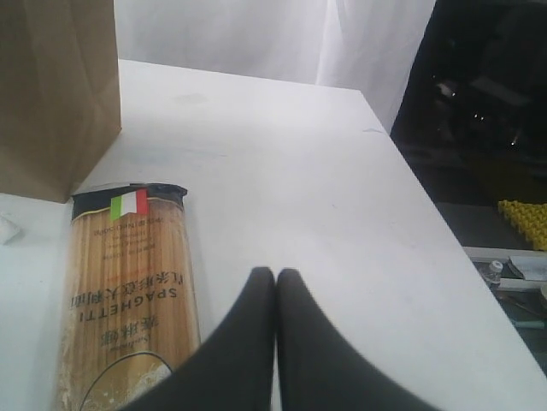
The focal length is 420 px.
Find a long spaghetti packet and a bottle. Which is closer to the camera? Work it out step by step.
Long spaghetti packet: pixel (130, 331), depth ≈ 25.9 cm
Bottle: pixel (491, 273), depth ≈ 105.4 cm
Comparison: 25.9 < 105.4
Closer to the camera: long spaghetti packet
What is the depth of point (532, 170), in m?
2.23
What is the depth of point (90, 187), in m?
0.41
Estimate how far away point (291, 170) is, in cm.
50.5
